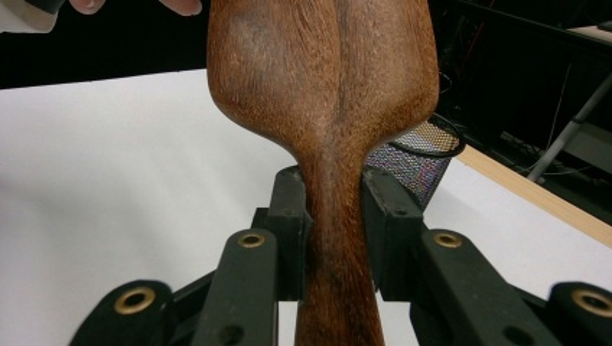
[request] How far is pixel (72,91) from where the picture was taken, in mm? No need to be exact.
[reply] 422 mm.
[request] Could you estimate how far pixel (165,227) is from the camera, in mm? No need to be exact.
[reply] 271 mm.
[request] Pixel (309,312) and pixel (536,154): distance, in mm? No need to be exact.
[reply] 2044 mm.
[request] If you measured from the camera, would pixel (132,254) or pixel (423,306) be closer?
[reply] Pixel (423,306).
[request] Is pixel (536,154) nearer to the camera than pixel (309,312), or the other way round?
[reply] Pixel (309,312).
[request] the depth at pixel (248,224), in mm? No need to be exact.
[reply] 288 mm.
